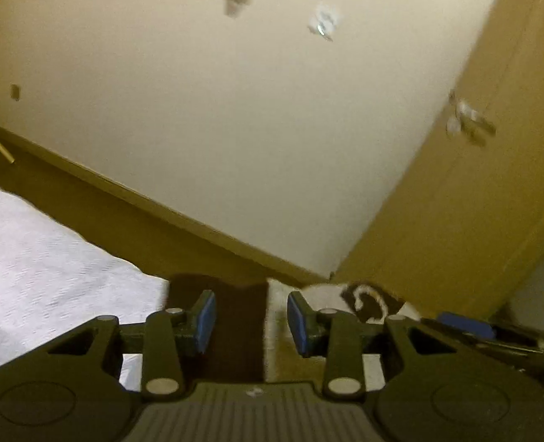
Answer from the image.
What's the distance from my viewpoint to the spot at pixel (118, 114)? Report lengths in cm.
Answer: Roughly 117.8 cm.
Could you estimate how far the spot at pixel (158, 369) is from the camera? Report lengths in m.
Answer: The camera is 0.066 m from the spot at pixel (158, 369).
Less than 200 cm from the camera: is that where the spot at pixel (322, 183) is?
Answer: yes
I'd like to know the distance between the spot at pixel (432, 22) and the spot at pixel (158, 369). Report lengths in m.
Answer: About 1.163 m apart.
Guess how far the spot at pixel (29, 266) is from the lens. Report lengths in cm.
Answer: It's about 38.8 cm away.
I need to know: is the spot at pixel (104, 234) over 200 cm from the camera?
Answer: no
